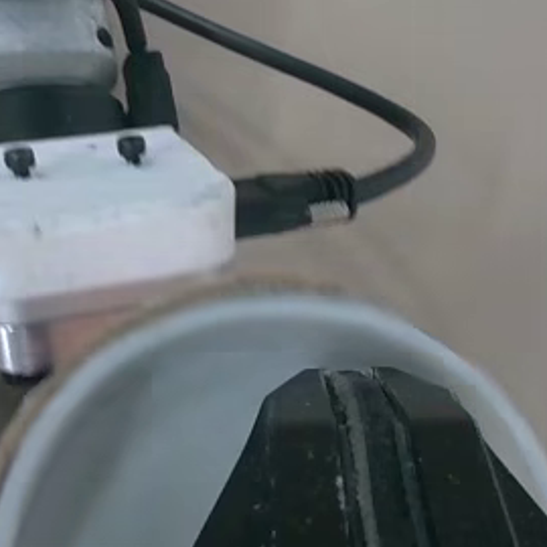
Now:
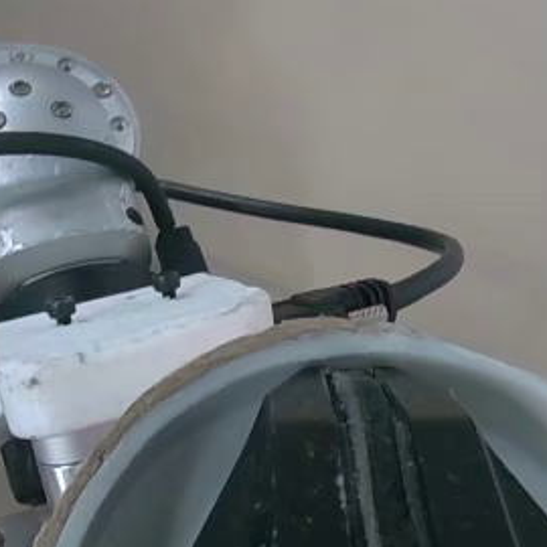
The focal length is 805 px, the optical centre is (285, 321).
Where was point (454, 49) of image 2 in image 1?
out of view
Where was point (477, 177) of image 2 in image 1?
[435, 28]
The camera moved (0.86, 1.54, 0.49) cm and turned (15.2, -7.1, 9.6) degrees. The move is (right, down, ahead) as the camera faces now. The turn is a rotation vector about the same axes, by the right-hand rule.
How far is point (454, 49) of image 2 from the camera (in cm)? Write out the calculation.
Same point in image 1: out of view, so can't triangulate
Depth by eye ≈ 33.9 cm
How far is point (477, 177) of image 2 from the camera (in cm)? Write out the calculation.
Same point in image 1: (435, 28)
Lens distortion: small
Corrected for the turn = (435, 28) rotated by (-15.2, 7.1, -9.6) degrees = (496, 220)
Shift in y = 220 − 177 = 43 px
Pixels from centre = 220 − 321 = -101 px
Depth = (focal length × move down − pixels from centre × move ahead) / shift = (805 × 1.54 − (-101) × 0.49) / 43 = (1239.7 − (-49.49)) / 43 = 1289.19 / 43 = 30.0 cm
